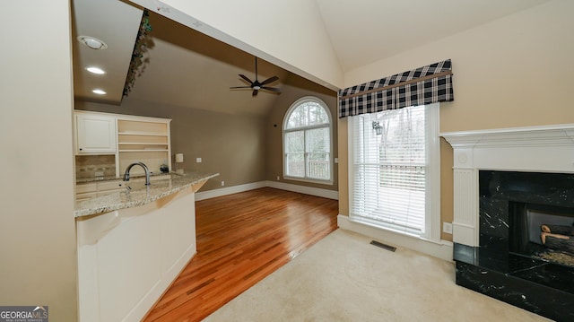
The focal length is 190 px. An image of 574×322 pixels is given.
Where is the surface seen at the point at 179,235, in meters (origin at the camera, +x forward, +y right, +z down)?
(2.11, -1.18, 0.82)

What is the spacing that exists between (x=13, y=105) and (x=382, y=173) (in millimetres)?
3248

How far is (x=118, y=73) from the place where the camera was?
102 inches

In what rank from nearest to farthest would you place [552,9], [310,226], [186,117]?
[552,9] < [310,226] < [186,117]

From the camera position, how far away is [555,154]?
5.47ft

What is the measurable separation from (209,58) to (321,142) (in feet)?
11.3

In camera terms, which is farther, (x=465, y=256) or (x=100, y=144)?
(x=100, y=144)

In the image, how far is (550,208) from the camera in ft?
5.90

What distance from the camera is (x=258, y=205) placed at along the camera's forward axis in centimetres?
468

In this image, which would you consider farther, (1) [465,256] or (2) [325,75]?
(2) [325,75]

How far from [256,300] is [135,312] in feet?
3.01

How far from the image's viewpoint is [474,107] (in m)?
2.06

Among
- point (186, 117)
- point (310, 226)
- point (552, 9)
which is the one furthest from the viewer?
point (186, 117)

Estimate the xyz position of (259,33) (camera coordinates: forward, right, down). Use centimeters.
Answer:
(180, -26, -120)

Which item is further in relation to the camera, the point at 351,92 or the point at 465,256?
the point at 351,92

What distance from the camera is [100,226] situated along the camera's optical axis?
3.84 feet

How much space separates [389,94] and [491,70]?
0.92 m

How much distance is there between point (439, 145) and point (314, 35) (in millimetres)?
2047

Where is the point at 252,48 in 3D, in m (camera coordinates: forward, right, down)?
(1.78, -0.32, -1.05)

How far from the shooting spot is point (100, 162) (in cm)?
400

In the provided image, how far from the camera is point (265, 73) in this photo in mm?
5074

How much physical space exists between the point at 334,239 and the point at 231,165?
4222 mm

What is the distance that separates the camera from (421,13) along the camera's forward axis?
209cm
